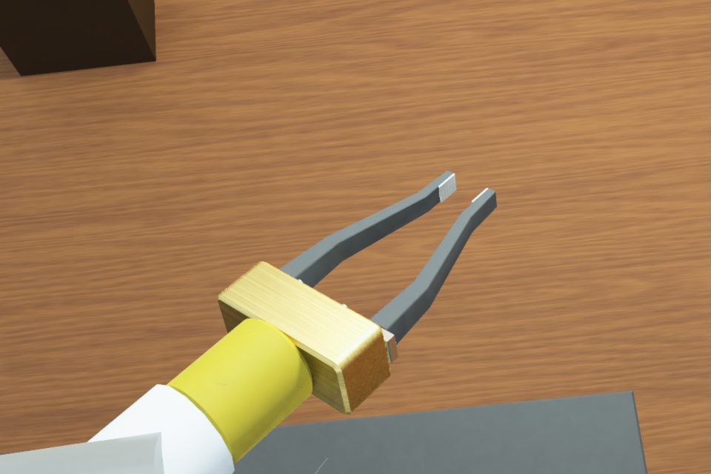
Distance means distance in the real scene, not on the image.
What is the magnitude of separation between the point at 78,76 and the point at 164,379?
1.832 ft

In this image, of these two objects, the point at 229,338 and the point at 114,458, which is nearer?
the point at 114,458

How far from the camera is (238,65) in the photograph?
1959mm

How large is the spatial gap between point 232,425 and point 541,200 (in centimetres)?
131.6

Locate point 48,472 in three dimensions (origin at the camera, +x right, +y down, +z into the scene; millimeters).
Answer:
(-142, 109, 537)

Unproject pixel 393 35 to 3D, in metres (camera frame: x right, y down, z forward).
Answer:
(0.064, -0.339, 1.958)

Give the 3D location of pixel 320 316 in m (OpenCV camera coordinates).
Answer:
(-0.019, 0.042, 0.615)

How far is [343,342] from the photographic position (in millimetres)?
598

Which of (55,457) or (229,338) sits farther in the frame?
(229,338)

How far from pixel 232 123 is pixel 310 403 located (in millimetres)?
491

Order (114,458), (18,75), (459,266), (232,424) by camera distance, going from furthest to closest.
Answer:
(18,75) → (459,266) → (232,424) → (114,458)

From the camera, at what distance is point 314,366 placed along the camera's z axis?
603 millimetres

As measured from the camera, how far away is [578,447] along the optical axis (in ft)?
2.923

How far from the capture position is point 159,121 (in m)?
1.932

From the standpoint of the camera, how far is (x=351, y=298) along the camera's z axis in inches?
70.89

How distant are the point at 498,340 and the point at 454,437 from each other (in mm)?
872

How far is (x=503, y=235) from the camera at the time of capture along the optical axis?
1819 millimetres

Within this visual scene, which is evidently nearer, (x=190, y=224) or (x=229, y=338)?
(x=229, y=338)

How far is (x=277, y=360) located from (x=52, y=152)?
1.422 meters

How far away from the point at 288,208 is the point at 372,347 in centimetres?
126.8

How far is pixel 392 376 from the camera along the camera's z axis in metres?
1.752

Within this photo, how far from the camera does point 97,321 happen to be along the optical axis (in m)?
1.816

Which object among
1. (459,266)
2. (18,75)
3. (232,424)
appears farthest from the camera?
(18,75)
